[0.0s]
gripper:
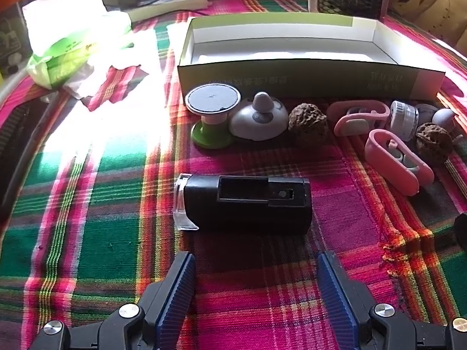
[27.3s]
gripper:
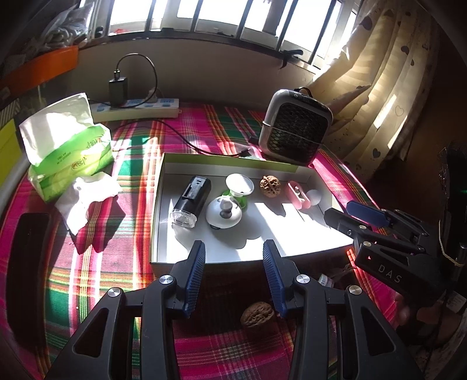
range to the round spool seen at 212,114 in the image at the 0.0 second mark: 15.1 cm
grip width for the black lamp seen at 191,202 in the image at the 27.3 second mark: 2.7 cm
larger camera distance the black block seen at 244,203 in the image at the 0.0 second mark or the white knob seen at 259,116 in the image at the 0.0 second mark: the white knob
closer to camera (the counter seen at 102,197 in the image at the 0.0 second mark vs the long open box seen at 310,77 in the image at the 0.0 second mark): the counter
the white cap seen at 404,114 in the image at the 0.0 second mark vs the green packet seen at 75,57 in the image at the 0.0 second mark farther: the green packet
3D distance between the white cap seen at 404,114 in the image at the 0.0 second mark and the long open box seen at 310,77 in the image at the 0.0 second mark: 7.5 cm
